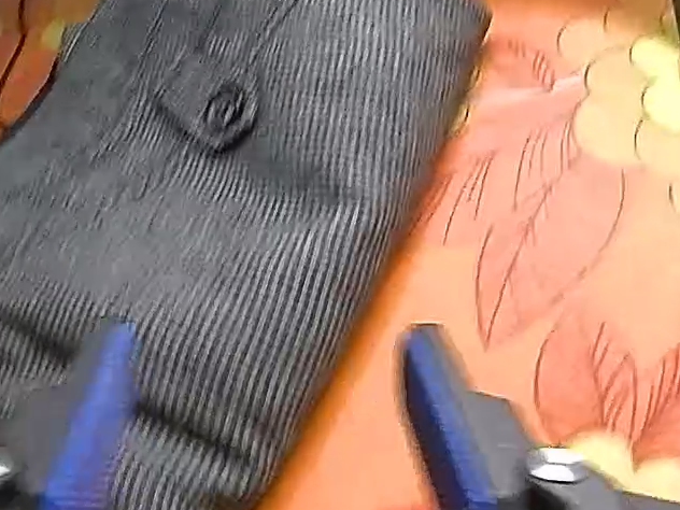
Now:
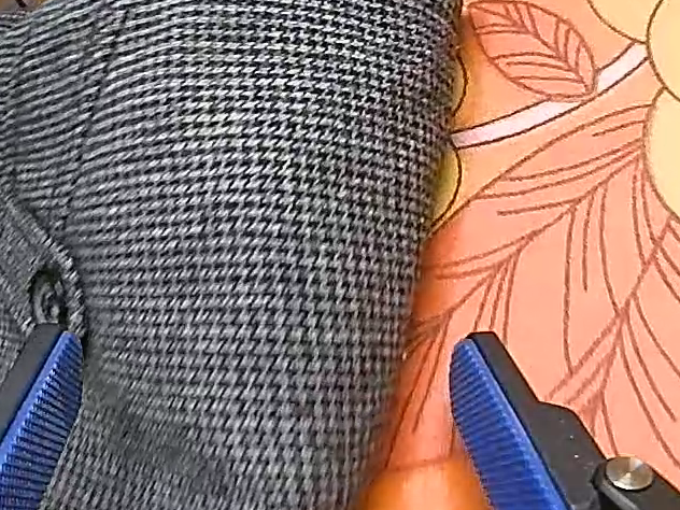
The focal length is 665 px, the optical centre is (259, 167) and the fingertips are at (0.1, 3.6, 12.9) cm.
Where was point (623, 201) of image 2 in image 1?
[556, 140]
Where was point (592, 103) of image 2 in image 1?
[548, 94]
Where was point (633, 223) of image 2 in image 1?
[560, 149]
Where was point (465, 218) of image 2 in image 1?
[466, 135]
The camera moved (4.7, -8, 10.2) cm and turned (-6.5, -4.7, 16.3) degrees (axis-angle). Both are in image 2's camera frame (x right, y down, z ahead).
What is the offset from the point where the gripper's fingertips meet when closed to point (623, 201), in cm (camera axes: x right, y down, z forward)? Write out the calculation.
Match in image 1: (556, 140)
Lens distortion: too large to triangulate
Estimated depth ≈ 12.8 cm
Right of the camera ≈ 7.9 cm
Down from the camera ≈ 0.7 cm
Offset = (right, down, depth) - fingertips = (7.9, 0.7, 12.8) - (0.1, 3.6, 12.9) = (7.8, -2.9, -0.1) cm
Between the fingers? no
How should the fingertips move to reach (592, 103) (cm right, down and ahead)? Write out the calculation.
Match in image 1: (548, 94)
Lens distortion: too large to triangulate
Estimated depth ≈ 14.2 cm
Right of the camera ≈ 7.8 cm
Down from the camera ≈ -1.5 cm
Offset = (right, down, depth) - fingertips = (7.8, -1.5, 14.2) - (0.1, 3.6, 12.9) = (7.7, -5.1, 1.3) cm
Between the fingers? no
